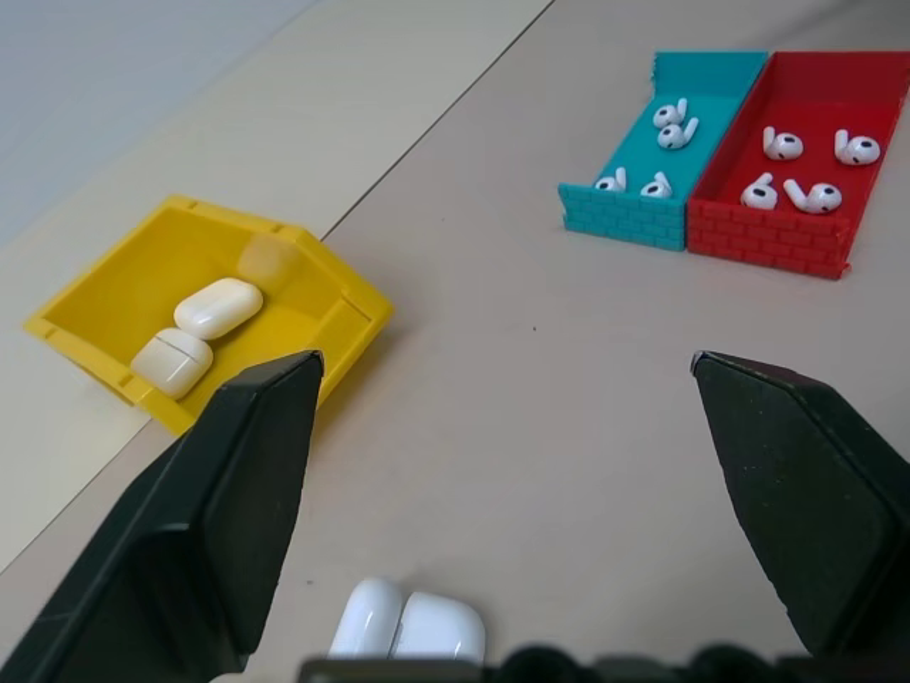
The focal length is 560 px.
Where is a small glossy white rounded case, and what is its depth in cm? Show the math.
Location: (229, 302)
Endpoints: (183, 329), (255, 286)
Span in the image = sqrt((255 - 183)^2 + (329 - 286)^2) = 84 px
Actual span: about 5.0 cm
Depth = focal length * actual span / span in the image = 560 * 5.0 / 84 = 33.3 cm
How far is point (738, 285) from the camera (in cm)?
27.0
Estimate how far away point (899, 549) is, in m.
0.059
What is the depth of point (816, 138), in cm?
31.5
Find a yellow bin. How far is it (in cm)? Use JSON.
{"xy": [115, 319], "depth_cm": 34.6}
